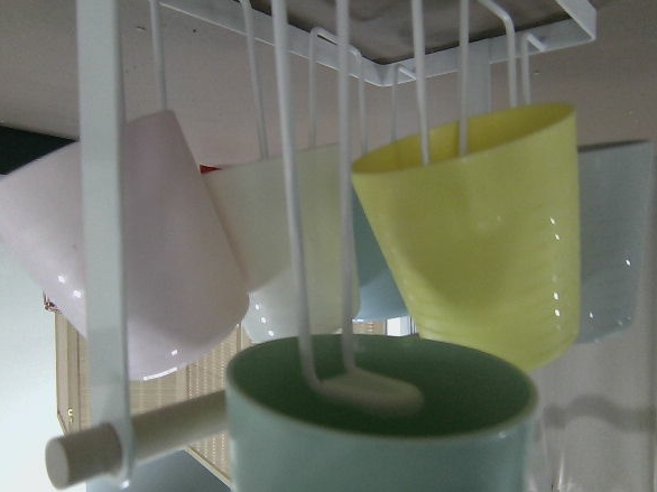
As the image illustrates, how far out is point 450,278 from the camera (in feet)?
0.549

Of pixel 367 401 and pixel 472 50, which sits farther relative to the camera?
pixel 472 50

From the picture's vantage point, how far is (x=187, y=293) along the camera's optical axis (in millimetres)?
163

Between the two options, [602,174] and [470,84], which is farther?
[470,84]

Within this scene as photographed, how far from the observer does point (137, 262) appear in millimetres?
153

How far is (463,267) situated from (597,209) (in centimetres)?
8.1

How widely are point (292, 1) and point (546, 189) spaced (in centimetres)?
16.1

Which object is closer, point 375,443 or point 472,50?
point 375,443

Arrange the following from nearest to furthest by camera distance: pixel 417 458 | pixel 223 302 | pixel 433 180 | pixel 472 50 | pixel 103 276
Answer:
pixel 417 458 < pixel 103 276 < pixel 433 180 < pixel 223 302 < pixel 472 50

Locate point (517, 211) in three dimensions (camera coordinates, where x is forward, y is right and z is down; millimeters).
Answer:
(155, 56, -10)

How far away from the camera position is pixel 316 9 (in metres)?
0.260

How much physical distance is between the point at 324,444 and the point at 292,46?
8.98 inches

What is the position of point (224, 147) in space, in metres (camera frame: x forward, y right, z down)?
(0.661, -0.132, -0.125)

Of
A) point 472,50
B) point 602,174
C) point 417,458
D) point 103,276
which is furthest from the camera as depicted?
point 472,50

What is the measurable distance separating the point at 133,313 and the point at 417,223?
90mm

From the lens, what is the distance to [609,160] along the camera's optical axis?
0.203 m

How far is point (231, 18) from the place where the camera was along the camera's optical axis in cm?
25.7

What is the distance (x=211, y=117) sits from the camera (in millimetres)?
489

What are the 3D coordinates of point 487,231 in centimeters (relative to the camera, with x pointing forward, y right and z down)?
(15.7, 4.8, -0.4)

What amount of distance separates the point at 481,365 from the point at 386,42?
8.70 inches

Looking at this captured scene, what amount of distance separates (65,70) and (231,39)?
13.0cm

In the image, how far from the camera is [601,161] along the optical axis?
203 millimetres

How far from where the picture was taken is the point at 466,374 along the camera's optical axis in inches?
5.88
